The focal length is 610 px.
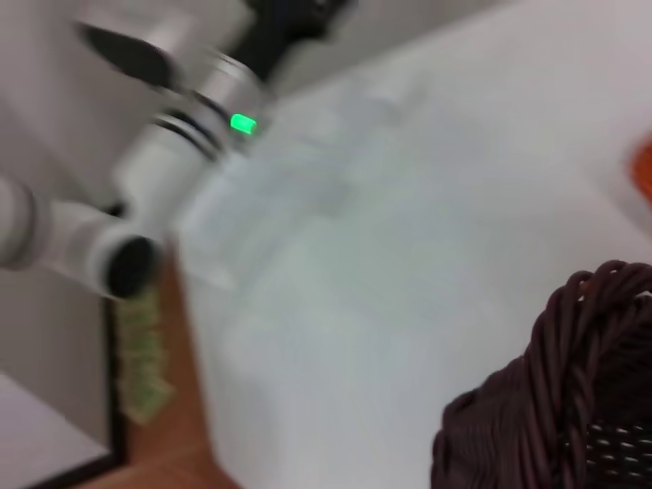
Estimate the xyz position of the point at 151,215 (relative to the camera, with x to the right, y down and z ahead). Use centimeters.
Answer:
(-15.3, -2.6, 52.0)

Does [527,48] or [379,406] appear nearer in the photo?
[379,406]

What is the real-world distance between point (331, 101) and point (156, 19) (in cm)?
27.3

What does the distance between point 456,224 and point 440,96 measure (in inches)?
7.08

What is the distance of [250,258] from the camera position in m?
0.615

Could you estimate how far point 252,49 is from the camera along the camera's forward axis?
540 mm

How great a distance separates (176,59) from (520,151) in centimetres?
32.0

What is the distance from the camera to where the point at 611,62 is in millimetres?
619

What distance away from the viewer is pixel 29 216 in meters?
0.452

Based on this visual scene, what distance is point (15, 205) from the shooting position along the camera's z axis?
1.443 ft

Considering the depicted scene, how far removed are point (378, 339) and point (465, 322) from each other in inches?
2.83

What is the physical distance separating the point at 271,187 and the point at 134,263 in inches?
7.78

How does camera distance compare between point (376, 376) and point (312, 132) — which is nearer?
point (376, 376)

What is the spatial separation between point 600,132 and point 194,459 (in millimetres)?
1494

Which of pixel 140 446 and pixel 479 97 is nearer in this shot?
pixel 479 97

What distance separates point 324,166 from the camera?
0.658m

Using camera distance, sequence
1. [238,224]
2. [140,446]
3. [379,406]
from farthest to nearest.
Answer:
1. [140,446]
2. [238,224]
3. [379,406]

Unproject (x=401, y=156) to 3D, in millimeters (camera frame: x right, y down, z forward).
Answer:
(70, -92, 630)

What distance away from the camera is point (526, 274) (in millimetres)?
503

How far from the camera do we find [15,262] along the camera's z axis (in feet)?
1.521

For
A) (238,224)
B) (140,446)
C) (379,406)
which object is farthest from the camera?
(140,446)

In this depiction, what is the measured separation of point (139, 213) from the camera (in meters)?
0.510

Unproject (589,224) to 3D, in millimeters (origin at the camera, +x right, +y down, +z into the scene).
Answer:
(212, -18, 515)
